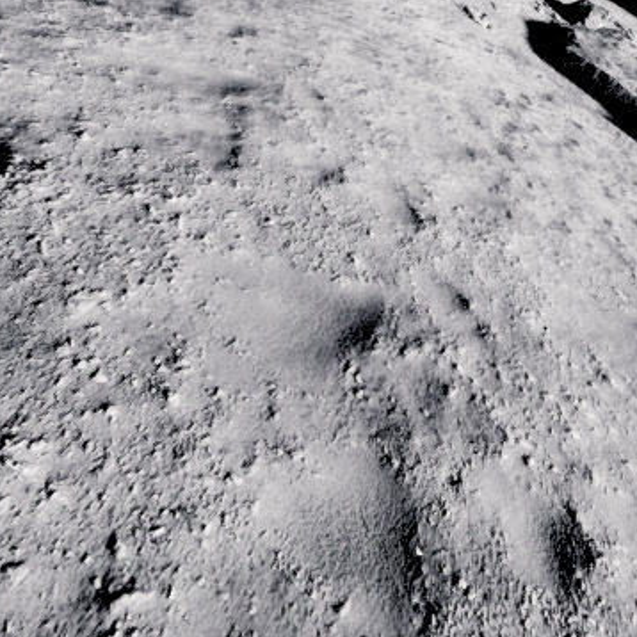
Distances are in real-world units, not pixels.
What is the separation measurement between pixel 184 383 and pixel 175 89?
4.19 meters

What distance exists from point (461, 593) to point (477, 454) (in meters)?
0.98

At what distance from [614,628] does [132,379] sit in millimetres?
2998

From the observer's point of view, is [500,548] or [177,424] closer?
[177,424]

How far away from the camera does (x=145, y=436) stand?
10.4 ft

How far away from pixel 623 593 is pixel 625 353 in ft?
10.1

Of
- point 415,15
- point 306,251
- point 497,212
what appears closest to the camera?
point 306,251

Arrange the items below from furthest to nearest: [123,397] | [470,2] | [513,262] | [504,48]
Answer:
1. [470,2]
2. [504,48]
3. [513,262]
4. [123,397]

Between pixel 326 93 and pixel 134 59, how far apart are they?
2870mm

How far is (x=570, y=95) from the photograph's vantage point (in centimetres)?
2423

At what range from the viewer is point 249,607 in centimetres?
276

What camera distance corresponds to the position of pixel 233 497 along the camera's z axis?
10.2 feet

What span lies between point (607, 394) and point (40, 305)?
15.3 ft

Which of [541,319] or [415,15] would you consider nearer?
[541,319]

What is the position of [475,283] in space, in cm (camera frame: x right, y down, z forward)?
(160, -39, 577)

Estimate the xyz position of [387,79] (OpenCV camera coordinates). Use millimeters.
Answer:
(1321, -4612, 10316)

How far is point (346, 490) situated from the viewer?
3.39 meters

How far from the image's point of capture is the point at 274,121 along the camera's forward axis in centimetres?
668

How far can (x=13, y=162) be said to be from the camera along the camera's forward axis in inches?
171

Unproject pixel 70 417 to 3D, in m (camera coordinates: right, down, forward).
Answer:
(-1.28, 0.48, 3.07)

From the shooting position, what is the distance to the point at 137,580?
2.66 metres

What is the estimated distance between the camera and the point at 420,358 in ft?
14.8
